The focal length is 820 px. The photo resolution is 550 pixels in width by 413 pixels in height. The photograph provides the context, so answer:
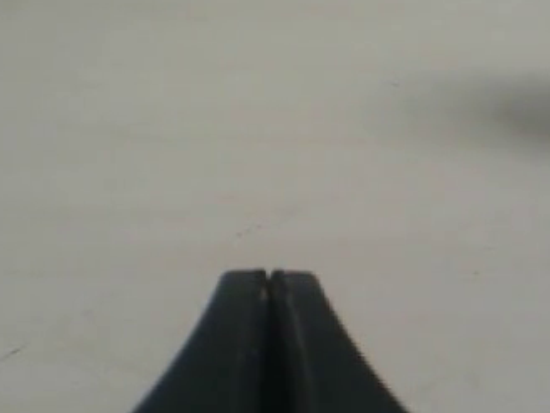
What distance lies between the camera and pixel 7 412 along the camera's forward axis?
31.3 cm

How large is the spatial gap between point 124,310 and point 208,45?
21.7 centimetres

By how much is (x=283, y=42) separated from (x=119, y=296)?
22.5cm

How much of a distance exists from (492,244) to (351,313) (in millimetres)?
78

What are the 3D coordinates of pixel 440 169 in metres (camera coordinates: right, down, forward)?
(0.084, -0.019, 0.420)

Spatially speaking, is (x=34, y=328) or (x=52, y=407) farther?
(x=34, y=328)

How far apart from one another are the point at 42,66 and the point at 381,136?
20.9 centimetres

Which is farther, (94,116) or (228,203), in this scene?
(94,116)

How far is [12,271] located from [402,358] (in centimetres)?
17.0

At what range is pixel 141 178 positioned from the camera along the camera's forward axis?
41.2 cm

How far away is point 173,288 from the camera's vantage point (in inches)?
14.08

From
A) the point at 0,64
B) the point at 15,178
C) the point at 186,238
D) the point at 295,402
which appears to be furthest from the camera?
the point at 0,64

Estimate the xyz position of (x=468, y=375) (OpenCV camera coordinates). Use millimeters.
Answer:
(74, 64, 327)

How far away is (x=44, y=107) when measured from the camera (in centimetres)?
45.7

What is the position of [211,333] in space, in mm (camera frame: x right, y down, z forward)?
(-7, 15, 97)

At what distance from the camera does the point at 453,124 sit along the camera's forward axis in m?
0.45

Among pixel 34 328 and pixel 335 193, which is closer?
pixel 34 328

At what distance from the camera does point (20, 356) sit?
13.04 inches

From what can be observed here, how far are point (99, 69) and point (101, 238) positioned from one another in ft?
0.48

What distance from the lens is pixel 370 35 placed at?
1.707 ft

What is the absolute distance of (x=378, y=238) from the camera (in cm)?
38.2

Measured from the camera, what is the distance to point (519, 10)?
547 millimetres

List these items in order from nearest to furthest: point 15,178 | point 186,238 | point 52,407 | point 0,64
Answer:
point 52,407 → point 186,238 → point 15,178 → point 0,64
